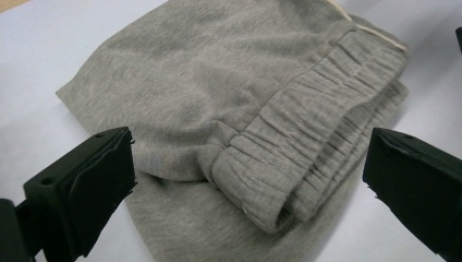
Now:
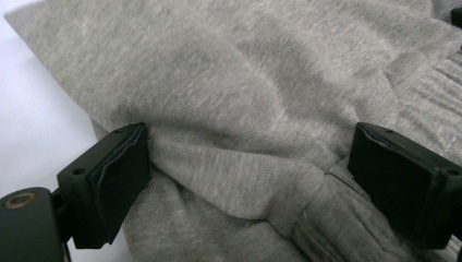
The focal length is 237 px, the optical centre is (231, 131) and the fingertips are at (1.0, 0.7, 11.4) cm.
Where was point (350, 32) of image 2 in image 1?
[254, 59]
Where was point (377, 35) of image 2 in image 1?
[274, 56]
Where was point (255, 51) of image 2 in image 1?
[194, 83]
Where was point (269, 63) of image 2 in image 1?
[203, 86]
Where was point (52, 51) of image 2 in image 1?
[73, 102]
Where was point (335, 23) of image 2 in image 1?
[244, 57]
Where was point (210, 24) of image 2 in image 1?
[165, 74]
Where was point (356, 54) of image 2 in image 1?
[257, 69]
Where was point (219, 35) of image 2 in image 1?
[170, 78]
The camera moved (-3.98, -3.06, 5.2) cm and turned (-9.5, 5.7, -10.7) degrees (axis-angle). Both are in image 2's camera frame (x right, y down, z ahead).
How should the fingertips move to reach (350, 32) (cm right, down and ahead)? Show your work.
Same point in image 1: (254, 59)
Lens distortion: small
Corrected for the turn = (254, 59) rotated by (9.5, -5.7, 10.7) degrees = (249, 18)
Parallax in x = 249 - 350 = -101 px
Pixels from centre = 249 - 231 = 18 px
Depth = (focal length * move right - pixels from centre * move ahead) / parallax = (237 * (-3.98) - 18 * 5.2) / (-101) = (-943.26 - 93.6) / (-101) = -1036.86 / (-101) = 10.3 cm
Right of the camera = (x - centre x) * depth / focal length = (350 - 231) * 10.3 / 237 = 5.2 cm
Down from the camera = (y - centre y) * depth / focal length = (32 - 131) * 10.3 / 237 = -4.3 cm
From the fingertips = (right, down, depth) - fingertips = (5.2, -4.3, 10.3) - (1.0, 0.7, 11.4) = (4.2, -5.0, -1.1) cm
Between the fingers? no
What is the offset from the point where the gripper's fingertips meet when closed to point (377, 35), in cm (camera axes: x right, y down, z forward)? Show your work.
Same point in image 1: (274, 56)
Lens distortion: small
Corrected for the turn = (274, 56) rotated by (9.5, -5.7, 10.7) degrees = (270, 20)
Parallax in x = 270 - 377 = -107 px
Pixels from centre = 270 - 231 = 39 px
Depth = (focal length * move right - pixels from centre * move ahead) / parallax = (237 * (-3.98) - 39 * 5.2) / (-107) = (-943.26 - 202.8) / (-107) = -1146.06 / (-107) = 10.7 cm
Right of the camera = (x - centre x) * depth / focal length = (377 - 231) * 10.7 / 237 = 6.6 cm
Down from the camera = (y - centre y) * depth / focal length = (35 - 131) * 10.7 / 237 = -4.3 cm
From the fingertips = (right, down, depth) - fingertips = (6.6, -4.3, 10.7) - (1.0, 0.7, 11.4) = (5.6, -5.0, -0.7) cm
Between the fingers? no
